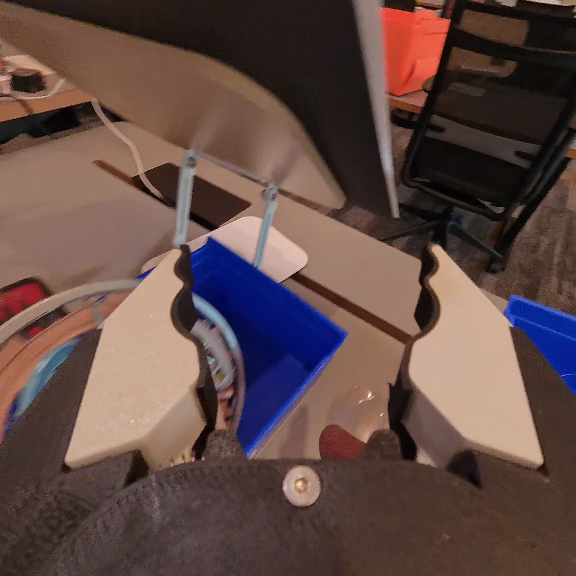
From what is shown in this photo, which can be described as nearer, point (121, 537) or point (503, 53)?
point (121, 537)

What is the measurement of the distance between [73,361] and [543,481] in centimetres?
10.0

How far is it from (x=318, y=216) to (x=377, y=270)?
171 millimetres

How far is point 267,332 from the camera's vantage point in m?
0.418

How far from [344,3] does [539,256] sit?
7.075 ft

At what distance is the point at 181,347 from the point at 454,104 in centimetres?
135.2

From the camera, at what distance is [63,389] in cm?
7.2

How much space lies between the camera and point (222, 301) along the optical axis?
0.448m

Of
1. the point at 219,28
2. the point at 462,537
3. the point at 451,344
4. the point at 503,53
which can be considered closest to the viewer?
the point at 462,537

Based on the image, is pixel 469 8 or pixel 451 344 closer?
pixel 451 344

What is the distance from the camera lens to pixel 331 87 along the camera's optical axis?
0.460 ft

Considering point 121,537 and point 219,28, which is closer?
point 121,537

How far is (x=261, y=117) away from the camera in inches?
7.65

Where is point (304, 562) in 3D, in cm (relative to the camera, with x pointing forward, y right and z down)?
(4.4, 0.2, 3.7)

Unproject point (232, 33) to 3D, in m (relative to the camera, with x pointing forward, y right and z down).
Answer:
(0.134, -0.024, -0.114)

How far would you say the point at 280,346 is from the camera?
412 millimetres

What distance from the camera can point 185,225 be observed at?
1.358 feet

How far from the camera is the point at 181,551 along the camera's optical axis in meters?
0.046

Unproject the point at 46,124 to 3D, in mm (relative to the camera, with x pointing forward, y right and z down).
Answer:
(759, -575, -397)

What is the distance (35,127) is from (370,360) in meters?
0.903

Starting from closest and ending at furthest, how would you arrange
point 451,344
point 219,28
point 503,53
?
point 451,344
point 219,28
point 503,53

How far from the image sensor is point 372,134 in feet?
0.539

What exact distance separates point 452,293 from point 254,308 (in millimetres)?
325
